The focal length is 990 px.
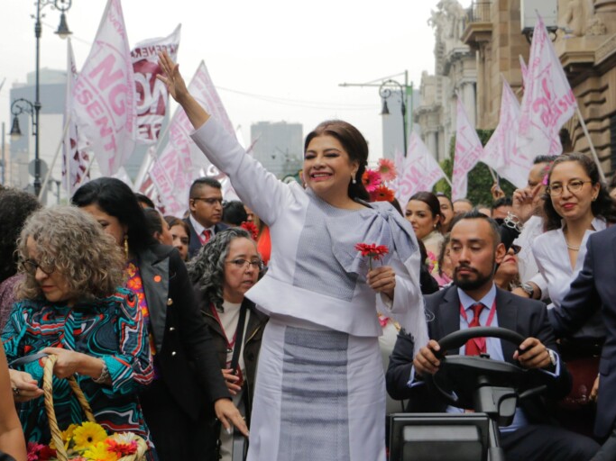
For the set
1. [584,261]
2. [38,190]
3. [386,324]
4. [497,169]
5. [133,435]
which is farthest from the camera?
[38,190]

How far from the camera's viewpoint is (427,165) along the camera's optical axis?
20.2 m

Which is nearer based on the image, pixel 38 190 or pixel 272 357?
pixel 272 357

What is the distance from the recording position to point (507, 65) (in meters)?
45.6

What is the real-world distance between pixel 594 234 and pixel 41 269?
262 centimetres

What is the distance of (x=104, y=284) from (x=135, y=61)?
9684mm

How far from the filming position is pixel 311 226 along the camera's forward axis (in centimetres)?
436

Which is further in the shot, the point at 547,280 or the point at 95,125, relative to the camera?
the point at 95,125

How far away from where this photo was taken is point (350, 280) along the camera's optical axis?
430 cm

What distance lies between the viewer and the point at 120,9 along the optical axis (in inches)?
474

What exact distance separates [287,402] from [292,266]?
585 mm

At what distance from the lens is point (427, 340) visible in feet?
14.3

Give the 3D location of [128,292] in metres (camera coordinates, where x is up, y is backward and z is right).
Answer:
(-0.27, -4.41, -0.80)

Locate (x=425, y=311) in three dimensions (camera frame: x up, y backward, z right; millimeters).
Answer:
(-402, -4890, 578)

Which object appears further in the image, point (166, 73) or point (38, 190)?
point (38, 190)

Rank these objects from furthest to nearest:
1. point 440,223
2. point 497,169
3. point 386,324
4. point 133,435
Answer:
point 497,169 > point 440,223 > point 386,324 > point 133,435

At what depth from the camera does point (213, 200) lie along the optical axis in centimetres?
1026

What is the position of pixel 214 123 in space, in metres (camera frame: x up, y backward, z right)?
(0.47, -4.33, -0.41)

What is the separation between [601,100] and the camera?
27.6 m

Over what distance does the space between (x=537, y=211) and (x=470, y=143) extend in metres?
12.7

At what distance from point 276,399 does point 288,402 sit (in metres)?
0.06

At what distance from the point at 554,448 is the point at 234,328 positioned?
2163mm

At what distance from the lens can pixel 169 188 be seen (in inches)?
624
